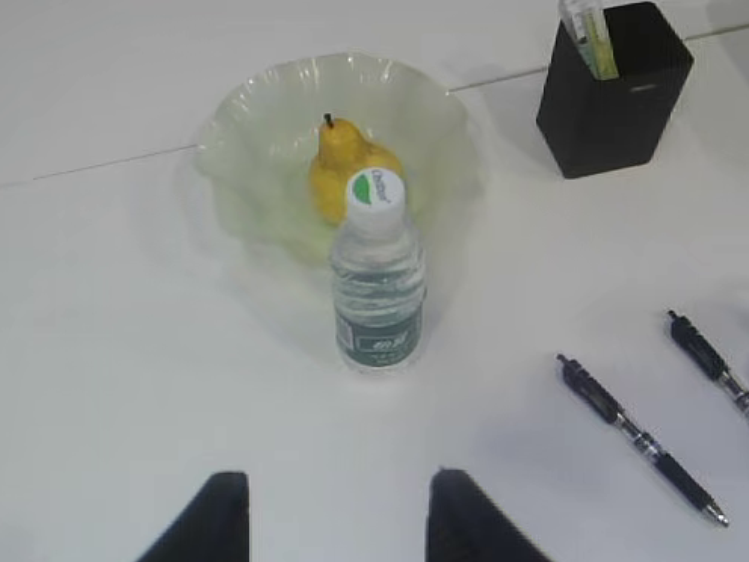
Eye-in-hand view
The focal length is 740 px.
**Which way along the image's horizontal axis does the pen holder near <600, 126> need to go to meet the bottle near <378, 254>? Reply with left or right.**
left

**Is the pen holder near <600, 126> sitting left or right of the pear near <345, 153> in the photo?**
right

**On the screen, which way vertically is the pen holder near <600, 126> from the bottle near <378, 254>? Up or down?**
up

**Is the bottle near <378, 254> thinner than 29 mm in width?**
No

**Does the pear near <345, 153> need to move down or up in the image so that it reaches the bottle near <378, 254>?**
down

